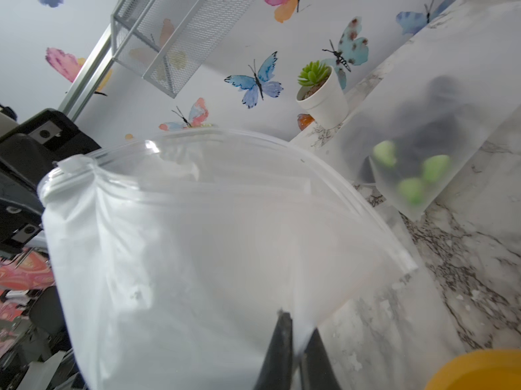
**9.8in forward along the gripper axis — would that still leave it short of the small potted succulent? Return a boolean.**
true

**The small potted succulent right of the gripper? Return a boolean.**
true

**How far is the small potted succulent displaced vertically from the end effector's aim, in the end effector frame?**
up: 2.4in

